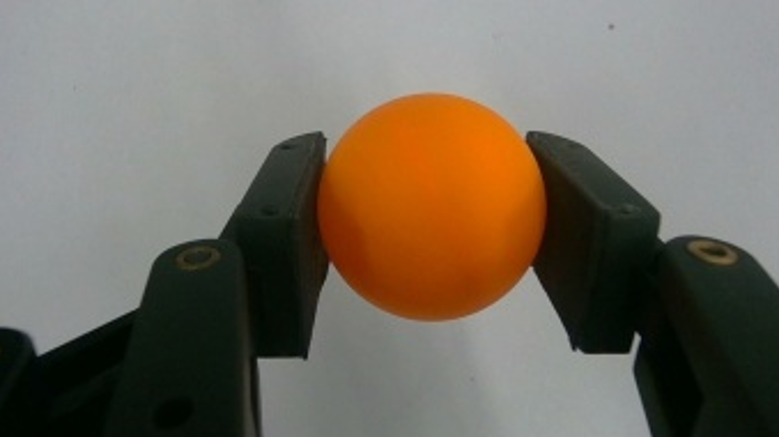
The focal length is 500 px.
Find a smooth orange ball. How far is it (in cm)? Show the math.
Position in the image: (433, 201)
Edge pixels: (352, 127), (511, 287)
Size in pixels = sqrt((511 - 352)**2 + (287 - 127)**2) = 226 px
Actual size ~ 4.2 cm
Distance from the camera = focal length * actual size / size in pixels = 500 * 4.2 / 226 = 9.3 cm
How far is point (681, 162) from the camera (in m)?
0.199
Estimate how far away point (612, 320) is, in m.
0.080
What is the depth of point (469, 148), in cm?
8.9
